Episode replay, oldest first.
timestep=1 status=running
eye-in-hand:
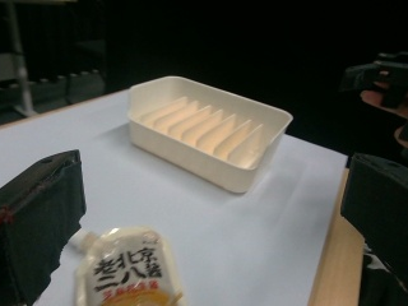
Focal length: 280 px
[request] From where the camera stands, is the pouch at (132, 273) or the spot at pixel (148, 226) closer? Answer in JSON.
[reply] {"result": "pouch at (132, 273)"}
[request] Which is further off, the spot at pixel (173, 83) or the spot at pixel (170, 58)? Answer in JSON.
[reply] {"result": "spot at pixel (170, 58)"}
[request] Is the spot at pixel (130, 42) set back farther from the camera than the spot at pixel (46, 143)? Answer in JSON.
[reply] {"result": true}
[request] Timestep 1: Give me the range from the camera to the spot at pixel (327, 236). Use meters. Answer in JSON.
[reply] {"result_m": 0.353}
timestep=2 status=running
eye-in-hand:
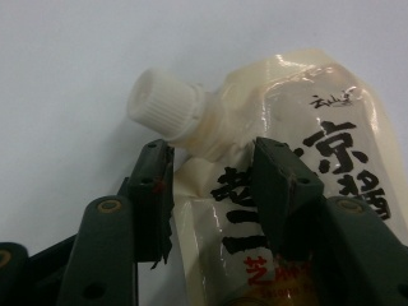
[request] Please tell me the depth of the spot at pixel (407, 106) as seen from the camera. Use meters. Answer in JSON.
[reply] {"result_m": 0.116}
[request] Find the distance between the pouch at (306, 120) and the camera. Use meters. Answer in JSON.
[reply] {"result_m": 0.098}
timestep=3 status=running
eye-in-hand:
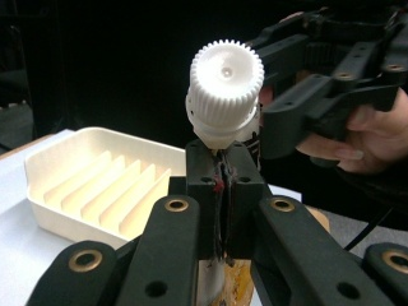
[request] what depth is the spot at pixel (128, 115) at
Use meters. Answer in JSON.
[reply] {"result_m": 1.048}
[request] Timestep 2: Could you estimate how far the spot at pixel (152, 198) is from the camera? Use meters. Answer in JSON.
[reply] {"result_m": 0.069}
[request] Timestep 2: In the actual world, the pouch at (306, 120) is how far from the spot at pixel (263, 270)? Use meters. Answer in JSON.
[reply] {"result_m": 0.052}
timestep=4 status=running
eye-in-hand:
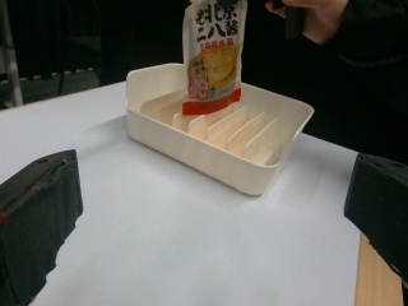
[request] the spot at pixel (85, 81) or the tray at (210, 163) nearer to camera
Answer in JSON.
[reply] {"result": "tray at (210, 163)"}
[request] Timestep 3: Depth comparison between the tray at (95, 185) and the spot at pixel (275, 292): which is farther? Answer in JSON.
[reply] {"result": "tray at (95, 185)"}
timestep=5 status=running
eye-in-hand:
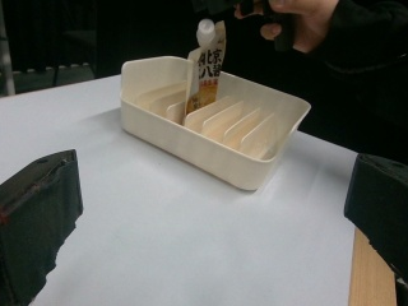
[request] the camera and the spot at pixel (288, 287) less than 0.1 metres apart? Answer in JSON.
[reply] {"result": false}
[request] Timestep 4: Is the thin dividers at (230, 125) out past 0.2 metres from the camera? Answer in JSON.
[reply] {"result": true}
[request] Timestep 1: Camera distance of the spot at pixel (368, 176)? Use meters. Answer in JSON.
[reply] {"result_m": 0.084}
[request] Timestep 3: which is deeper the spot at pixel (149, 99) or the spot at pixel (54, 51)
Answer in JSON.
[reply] {"result": "spot at pixel (54, 51)"}
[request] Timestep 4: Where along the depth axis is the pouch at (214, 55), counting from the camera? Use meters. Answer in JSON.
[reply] {"result_m": 0.326}
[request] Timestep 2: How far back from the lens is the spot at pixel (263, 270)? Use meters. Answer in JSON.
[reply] {"result_m": 0.078}
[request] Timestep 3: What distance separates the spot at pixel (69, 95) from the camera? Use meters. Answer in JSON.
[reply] {"result_m": 1.225}
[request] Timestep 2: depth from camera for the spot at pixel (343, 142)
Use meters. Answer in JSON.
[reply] {"result_m": 0.095}
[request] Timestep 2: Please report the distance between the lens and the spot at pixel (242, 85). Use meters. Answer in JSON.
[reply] {"result_m": 0.099}
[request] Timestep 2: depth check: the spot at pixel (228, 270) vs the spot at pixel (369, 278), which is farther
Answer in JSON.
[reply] {"result": "spot at pixel (228, 270)"}
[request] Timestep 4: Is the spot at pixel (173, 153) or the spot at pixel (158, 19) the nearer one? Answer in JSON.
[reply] {"result": "spot at pixel (173, 153)"}
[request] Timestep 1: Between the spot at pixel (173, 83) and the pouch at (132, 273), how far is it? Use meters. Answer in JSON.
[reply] {"result_m": 0.355}
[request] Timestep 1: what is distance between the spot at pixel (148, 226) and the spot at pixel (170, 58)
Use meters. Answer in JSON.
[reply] {"result_m": 1.024}
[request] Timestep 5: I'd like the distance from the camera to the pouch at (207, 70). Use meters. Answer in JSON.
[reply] {"result_m": 0.362}
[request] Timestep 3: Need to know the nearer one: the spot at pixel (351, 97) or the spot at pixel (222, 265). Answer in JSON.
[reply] {"result": "spot at pixel (222, 265)"}
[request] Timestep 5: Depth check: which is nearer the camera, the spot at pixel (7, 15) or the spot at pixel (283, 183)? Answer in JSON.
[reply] {"result": "spot at pixel (283, 183)"}
